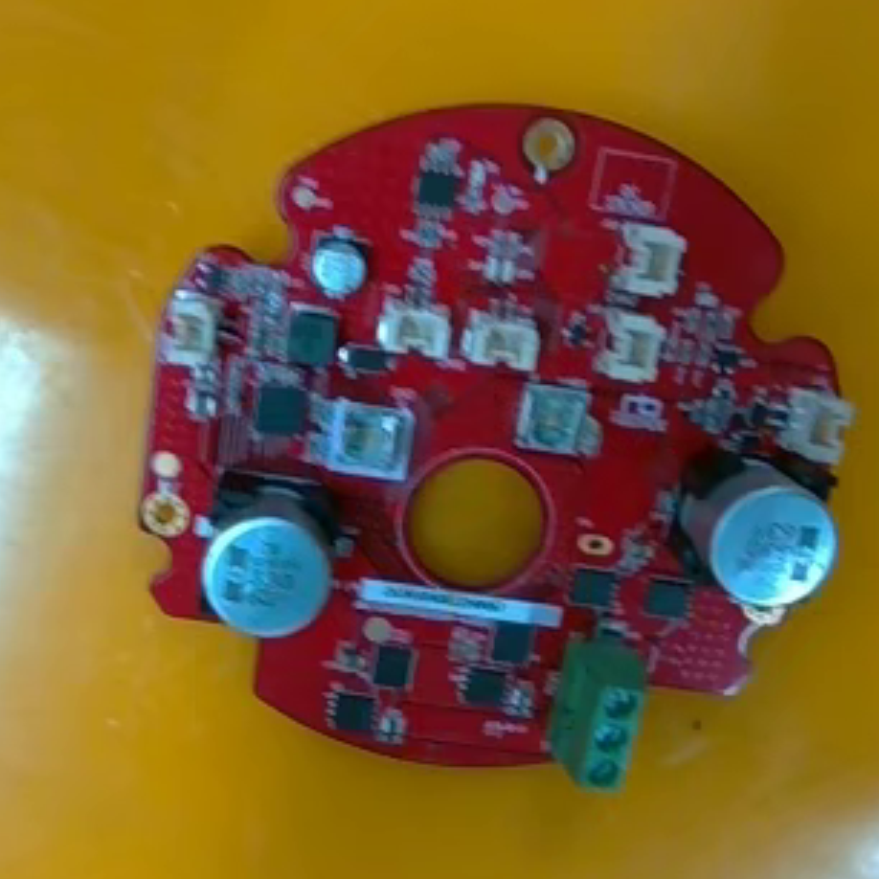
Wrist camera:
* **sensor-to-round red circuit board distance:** 15 cm
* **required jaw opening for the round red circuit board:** 9 cm
